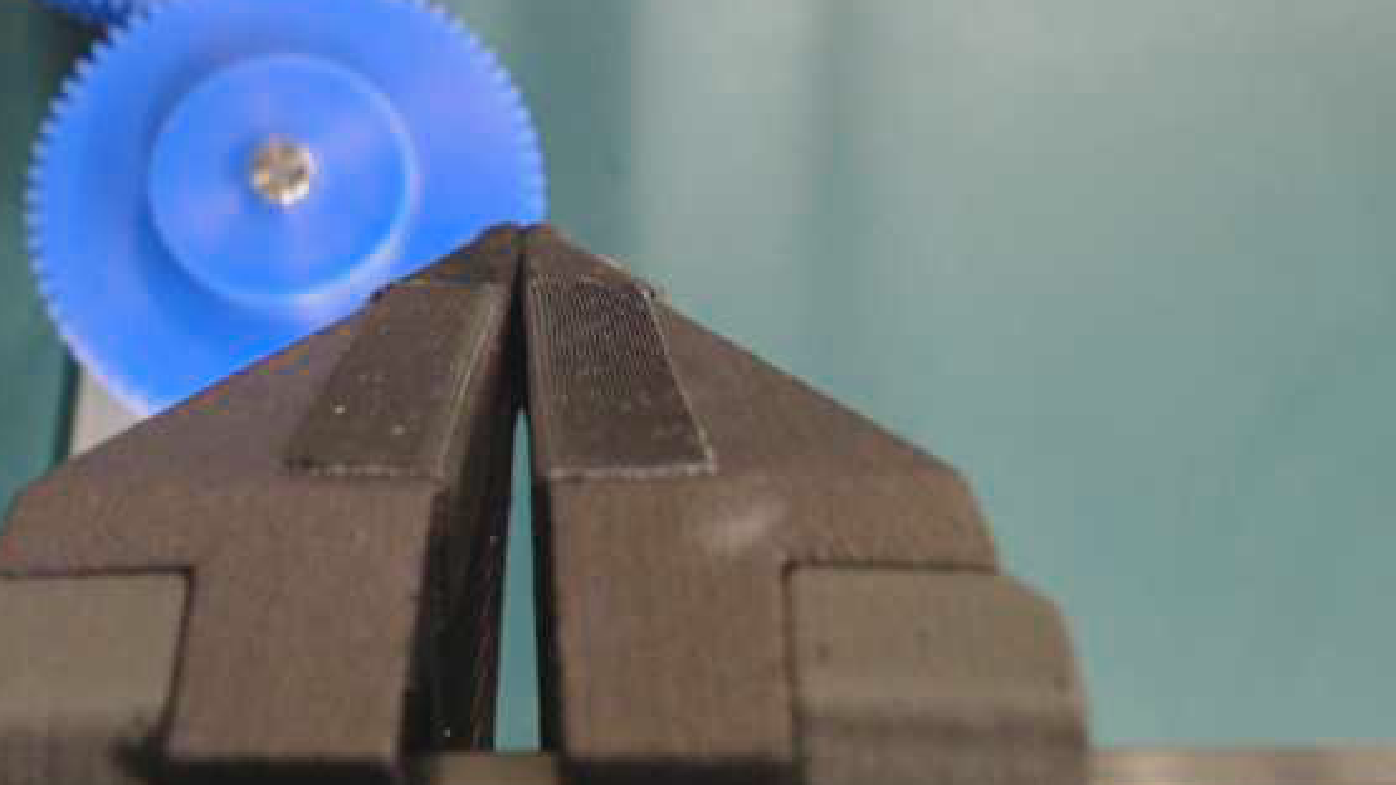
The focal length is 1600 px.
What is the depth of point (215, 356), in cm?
29.5
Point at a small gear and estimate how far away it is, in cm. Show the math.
Pixel: (285, 137)
Edge pixels: (36, 266), (479, 44)
Apparent size = √((479 - 36)² + (266 - 44)²) = 496 px
Actual size ≈ 9.8 cm
Distance = focal length · actual size / apparent size = 1600 · 9.8 / 496 = 31.6 cm
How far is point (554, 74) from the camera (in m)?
0.404
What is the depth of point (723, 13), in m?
0.416
